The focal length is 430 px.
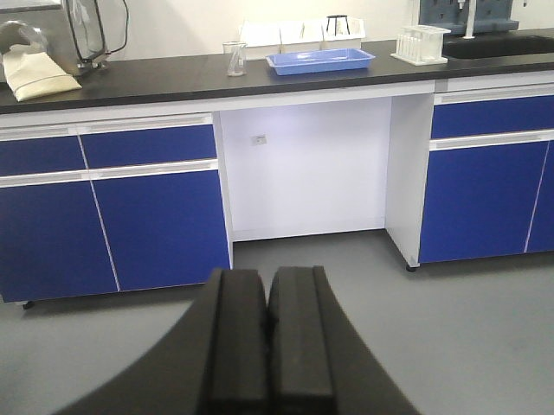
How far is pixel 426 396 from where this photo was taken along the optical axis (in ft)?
3.63

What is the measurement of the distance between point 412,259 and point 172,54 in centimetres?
130.4

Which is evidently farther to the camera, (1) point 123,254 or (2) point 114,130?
(1) point 123,254

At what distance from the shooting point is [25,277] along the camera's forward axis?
1411 mm

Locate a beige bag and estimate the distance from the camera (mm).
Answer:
(39, 77), 1219 mm

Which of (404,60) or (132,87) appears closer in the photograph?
(132,87)

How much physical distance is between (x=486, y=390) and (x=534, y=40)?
1.34m

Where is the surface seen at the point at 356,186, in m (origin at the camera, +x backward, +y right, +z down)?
(-1.757, 0.364, -0.015)

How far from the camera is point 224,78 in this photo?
132.7 cm

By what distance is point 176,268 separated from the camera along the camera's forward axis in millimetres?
1443

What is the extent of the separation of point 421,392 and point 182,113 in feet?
3.29

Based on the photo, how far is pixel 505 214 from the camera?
4.734ft

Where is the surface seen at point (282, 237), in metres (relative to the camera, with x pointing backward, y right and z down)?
(-1.834, 0.061, 0.207)

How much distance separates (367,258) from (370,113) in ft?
1.88

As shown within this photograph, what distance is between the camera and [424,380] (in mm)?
1150

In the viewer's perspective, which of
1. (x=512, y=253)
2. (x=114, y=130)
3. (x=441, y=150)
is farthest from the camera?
(x=512, y=253)

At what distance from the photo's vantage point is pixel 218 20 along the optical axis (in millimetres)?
1797

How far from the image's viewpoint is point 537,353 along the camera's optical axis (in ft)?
3.95
